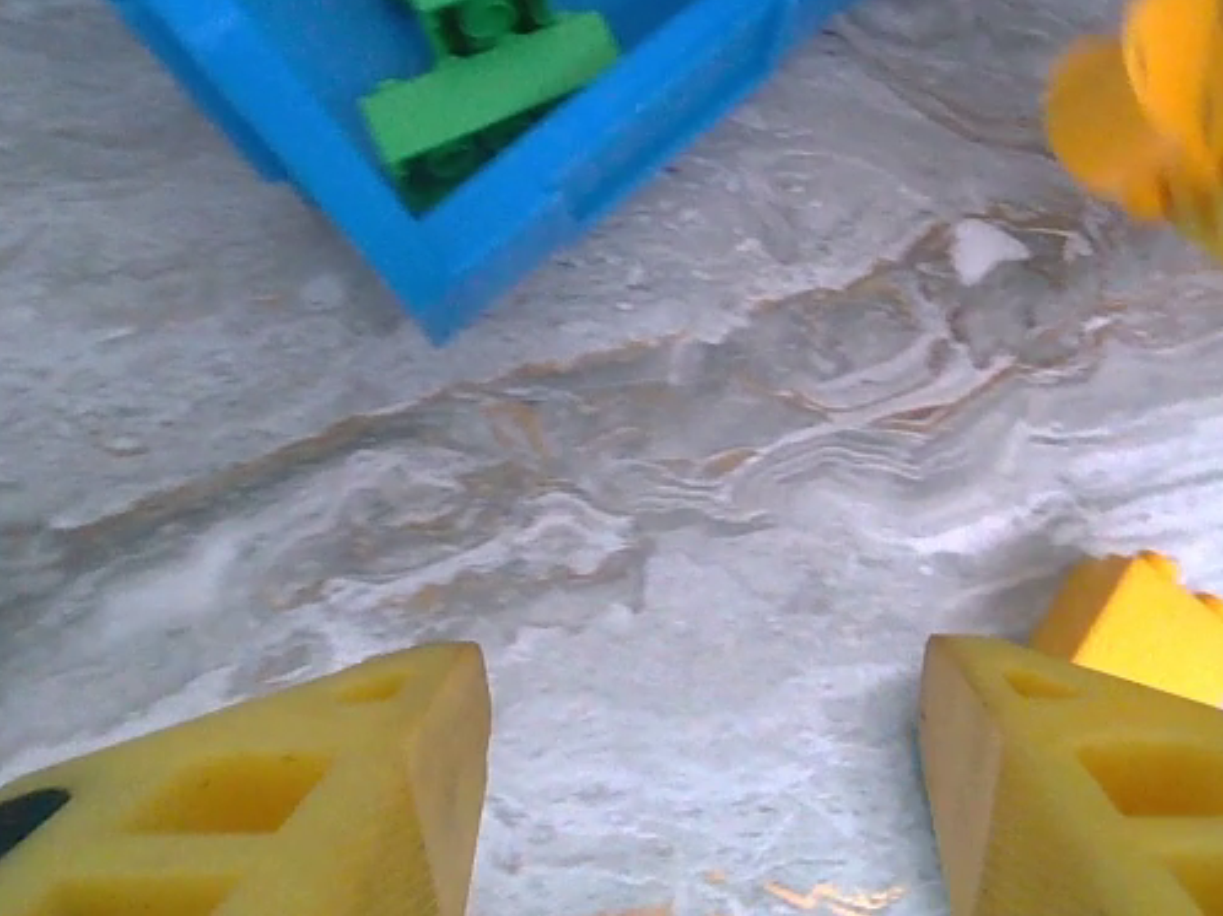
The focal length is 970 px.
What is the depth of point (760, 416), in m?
0.25
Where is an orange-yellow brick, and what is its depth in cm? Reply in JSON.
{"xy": [1125, 622], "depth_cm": 21.2}
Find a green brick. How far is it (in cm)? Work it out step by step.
Position in the image: (443, 121)
Endpoints: (386, 161), (581, 15)
Apparent span = √((581 − 386)² + (161 − 15)²) = 244 px
Real span ≈ 6.1 cm
Depth = focal length × real span / apparent span = 970 × 6.1 / 244 = 24.2 cm
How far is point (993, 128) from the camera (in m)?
0.28
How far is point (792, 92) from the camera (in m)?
0.28
